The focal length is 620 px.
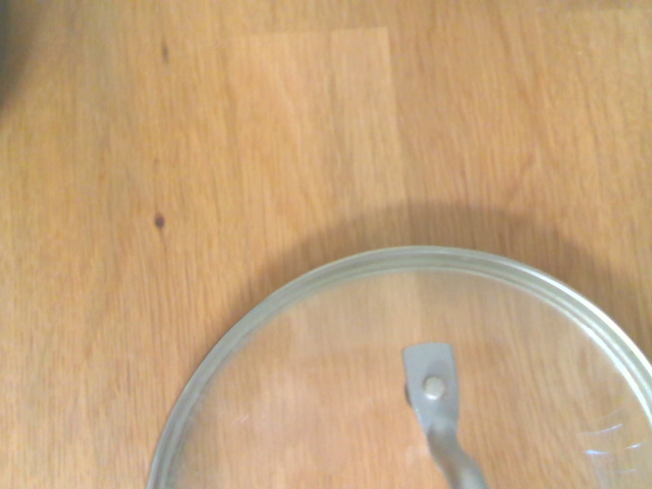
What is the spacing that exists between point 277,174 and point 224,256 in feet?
0.103

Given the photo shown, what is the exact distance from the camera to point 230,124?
0.201 m

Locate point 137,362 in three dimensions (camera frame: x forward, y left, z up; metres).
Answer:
(0.192, 0.059, -0.038)

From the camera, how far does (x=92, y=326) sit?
0.192m

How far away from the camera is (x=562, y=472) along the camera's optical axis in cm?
19.5

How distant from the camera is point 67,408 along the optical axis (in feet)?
0.620

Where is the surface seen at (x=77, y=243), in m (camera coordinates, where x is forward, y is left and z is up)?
(0.194, 0.078, -0.002)

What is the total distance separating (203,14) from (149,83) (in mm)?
29

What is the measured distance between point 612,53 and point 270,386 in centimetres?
15.9

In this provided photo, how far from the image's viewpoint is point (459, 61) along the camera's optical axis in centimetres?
20.8

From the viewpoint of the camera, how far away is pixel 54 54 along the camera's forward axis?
0.200m

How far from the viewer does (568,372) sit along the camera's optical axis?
19.7 cm

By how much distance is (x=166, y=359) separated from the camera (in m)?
0.192

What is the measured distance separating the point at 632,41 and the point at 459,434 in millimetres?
144

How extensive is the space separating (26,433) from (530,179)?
17.7cm

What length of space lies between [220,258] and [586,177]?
123 mm

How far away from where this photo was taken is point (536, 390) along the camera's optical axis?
19.6 centimetres

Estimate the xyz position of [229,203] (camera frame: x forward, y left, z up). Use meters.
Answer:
(0.198, 0.031, 0.011)
